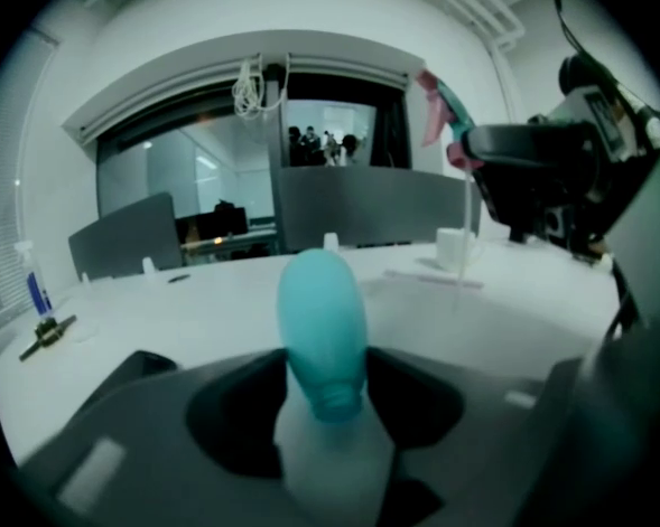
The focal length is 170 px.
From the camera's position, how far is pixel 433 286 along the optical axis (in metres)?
0.253

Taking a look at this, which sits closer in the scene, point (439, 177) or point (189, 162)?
point (439, 177)

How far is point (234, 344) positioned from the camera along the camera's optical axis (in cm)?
15.6

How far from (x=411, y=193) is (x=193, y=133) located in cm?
143.2

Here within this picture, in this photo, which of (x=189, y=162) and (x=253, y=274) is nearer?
(x=253, y=274)

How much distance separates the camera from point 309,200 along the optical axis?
45.2cm

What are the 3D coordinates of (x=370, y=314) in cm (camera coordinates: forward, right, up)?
(19.9, 5.0, -6.3)

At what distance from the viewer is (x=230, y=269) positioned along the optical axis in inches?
16.26

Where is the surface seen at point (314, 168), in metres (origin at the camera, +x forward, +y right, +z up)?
(0.429, -0.042, 0.263)

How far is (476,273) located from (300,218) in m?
0.451

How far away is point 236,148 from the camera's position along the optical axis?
916 millimetres

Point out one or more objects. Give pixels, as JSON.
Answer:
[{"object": "bottle", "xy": [321, 316]}]

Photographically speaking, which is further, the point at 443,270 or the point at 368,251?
the point at 368,251

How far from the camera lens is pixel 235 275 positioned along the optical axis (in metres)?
0.362

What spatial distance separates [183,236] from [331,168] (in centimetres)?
140.8

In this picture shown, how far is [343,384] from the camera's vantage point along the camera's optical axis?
0.258ft

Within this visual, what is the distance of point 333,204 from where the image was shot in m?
0.467

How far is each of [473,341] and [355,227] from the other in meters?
0.418
